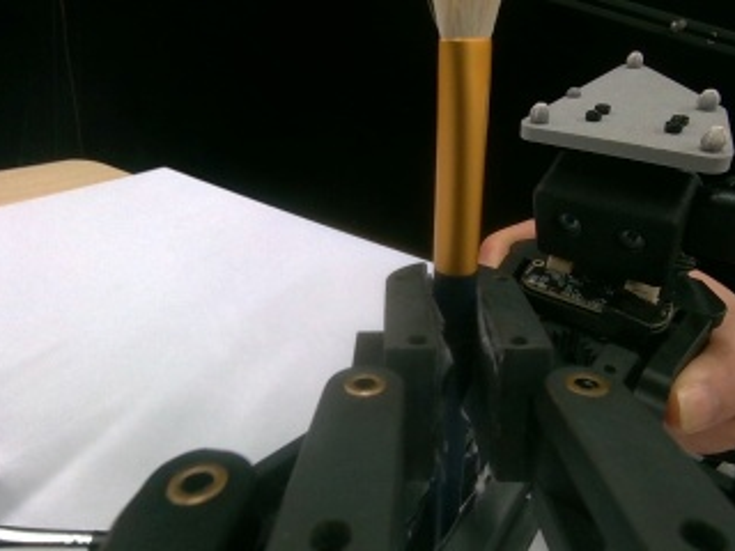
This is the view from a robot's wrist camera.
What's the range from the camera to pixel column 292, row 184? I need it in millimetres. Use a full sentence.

The z-distance from the camera to pixel column 292, row 184 is 1177 millimetres.

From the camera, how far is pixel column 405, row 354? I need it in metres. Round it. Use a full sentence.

The distance from the camera to pixel column 405, row 354 is 0.08 metres.

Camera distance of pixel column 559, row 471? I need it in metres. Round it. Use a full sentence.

In camera coordinates, pixel column 559, row 471 has a depth of 0.07 metres.

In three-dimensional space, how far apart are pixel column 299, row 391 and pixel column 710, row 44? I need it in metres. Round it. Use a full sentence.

The distance separating pixel column 299, row 391 and pixel column 710, row 44 is roughly 0.99 metres.

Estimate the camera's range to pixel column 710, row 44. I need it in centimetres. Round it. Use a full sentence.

In this image, the depth of pixel column 710, row 44 is roughly 85 centimetres.

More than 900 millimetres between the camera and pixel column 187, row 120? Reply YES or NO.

YES

